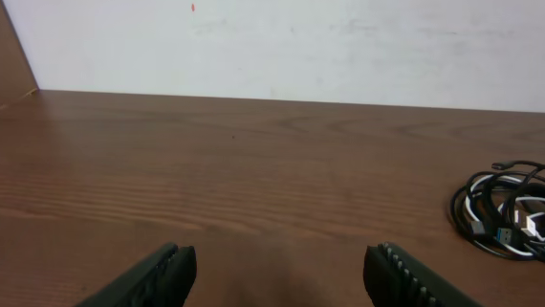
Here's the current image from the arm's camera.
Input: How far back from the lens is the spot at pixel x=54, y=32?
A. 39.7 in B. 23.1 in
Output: B.
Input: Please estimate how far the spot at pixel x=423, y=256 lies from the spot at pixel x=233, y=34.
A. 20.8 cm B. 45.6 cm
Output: B.
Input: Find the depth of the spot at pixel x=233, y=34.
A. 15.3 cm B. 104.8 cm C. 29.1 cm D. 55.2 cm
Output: D.
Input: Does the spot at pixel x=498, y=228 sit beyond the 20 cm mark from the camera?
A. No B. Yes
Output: B.
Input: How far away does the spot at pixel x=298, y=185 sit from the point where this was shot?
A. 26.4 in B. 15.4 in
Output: B.
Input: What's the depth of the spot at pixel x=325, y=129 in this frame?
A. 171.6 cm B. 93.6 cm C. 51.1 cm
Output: C.
